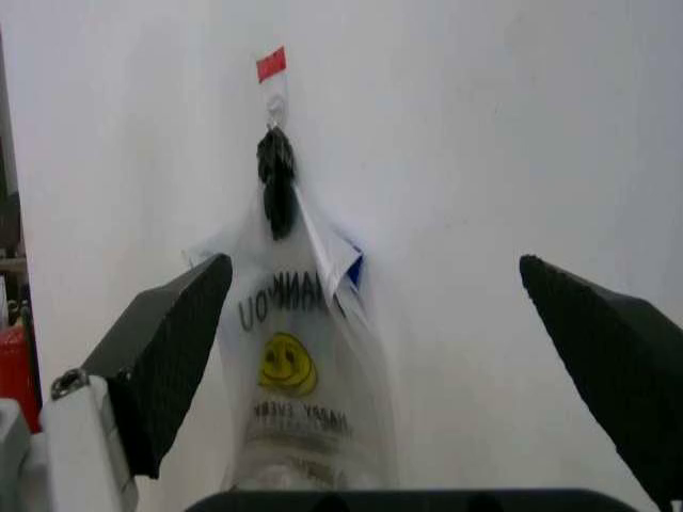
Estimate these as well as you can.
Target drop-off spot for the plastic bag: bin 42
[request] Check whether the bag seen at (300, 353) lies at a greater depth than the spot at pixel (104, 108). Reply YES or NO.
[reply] NO
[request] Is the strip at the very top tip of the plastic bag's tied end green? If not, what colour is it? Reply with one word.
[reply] Red
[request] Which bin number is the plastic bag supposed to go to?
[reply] bin 42
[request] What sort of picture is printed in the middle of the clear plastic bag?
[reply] a smiley face
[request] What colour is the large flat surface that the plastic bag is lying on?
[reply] The surface is white.
